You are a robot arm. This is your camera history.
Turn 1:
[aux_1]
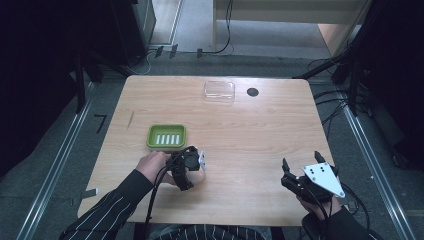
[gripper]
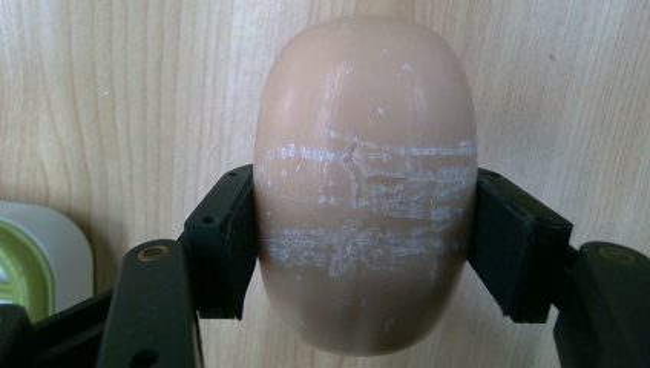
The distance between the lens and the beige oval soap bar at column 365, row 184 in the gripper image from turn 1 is 0.069 m.
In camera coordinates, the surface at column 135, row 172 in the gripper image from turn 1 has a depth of 0.137 m.
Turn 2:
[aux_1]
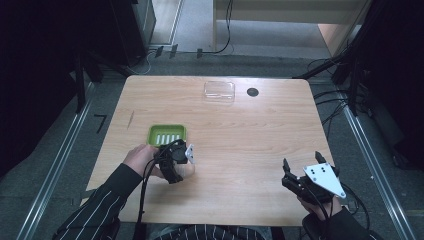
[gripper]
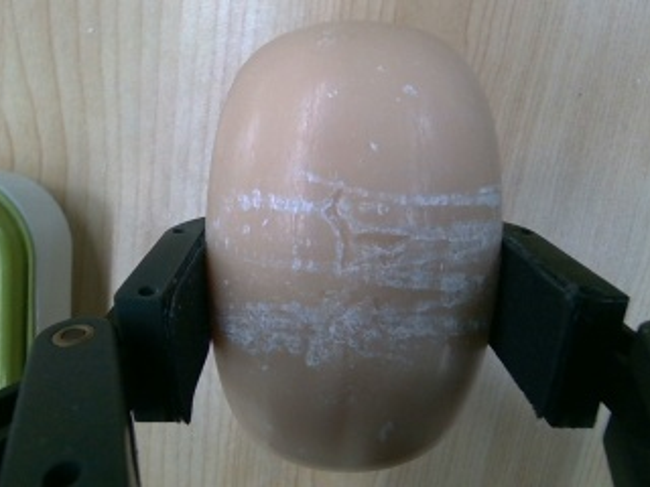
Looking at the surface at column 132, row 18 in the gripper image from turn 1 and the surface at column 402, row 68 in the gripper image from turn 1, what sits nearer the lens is the surface at column 402, row 68 in the gripper image from turn 1.
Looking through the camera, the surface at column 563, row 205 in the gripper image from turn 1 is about 0.129 m away.
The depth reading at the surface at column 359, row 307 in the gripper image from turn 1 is 0.074 m.
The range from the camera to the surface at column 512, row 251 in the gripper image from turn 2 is 0.083 m.
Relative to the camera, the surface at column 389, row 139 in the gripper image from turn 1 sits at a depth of 0.068 m.
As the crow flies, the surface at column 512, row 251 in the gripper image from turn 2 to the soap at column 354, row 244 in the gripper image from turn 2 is 0.033 m.
